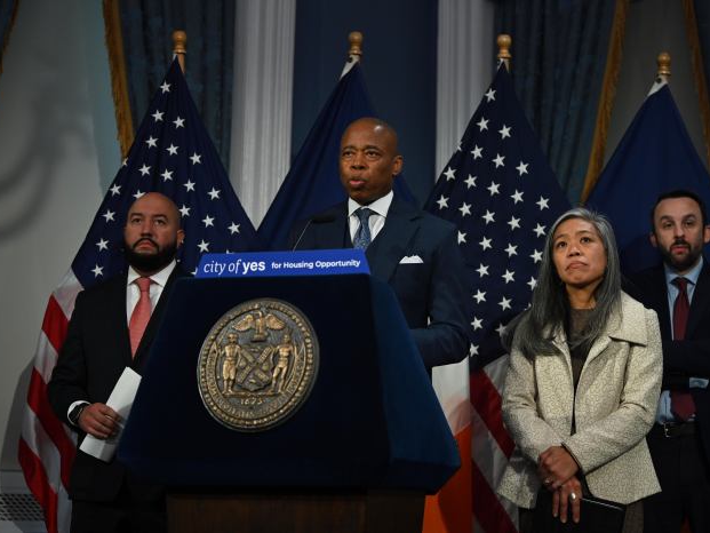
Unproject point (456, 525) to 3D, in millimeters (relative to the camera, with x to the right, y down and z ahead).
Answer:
(395, 1006, 3917)

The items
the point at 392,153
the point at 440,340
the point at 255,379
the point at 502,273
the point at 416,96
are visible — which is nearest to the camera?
the point at 255,379

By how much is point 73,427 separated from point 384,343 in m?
1.74

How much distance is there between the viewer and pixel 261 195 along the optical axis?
487 cm

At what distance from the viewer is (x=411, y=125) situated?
211 inches

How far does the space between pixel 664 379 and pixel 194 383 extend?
2171 millimetres

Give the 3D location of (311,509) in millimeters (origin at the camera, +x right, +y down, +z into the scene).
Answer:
(-73, 410, 1706)

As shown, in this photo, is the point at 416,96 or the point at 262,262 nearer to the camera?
the point at 262,262

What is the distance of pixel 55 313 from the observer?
13.6ft

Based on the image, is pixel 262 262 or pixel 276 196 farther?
pixel 276 196

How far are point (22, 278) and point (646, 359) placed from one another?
3.10 m

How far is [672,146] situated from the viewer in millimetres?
4526

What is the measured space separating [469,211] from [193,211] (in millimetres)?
1214

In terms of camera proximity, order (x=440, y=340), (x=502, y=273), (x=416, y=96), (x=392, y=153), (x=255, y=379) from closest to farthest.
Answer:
(x=255, y=379), (x=440, y=340), (x=392, y=153), (x=502, y=273), (x=416, y=96)

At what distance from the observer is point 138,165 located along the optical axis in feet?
14.5

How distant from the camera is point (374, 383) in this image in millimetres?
1692

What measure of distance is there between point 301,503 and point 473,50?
3.95 meters

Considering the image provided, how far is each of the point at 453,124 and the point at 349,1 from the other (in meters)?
0.88

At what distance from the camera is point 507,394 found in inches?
112

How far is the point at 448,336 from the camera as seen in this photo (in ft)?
8.29

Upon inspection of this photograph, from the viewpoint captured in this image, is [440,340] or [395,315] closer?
[395,315]

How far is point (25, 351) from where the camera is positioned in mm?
4659

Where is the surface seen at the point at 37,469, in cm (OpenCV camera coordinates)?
(-127, 81, 404)
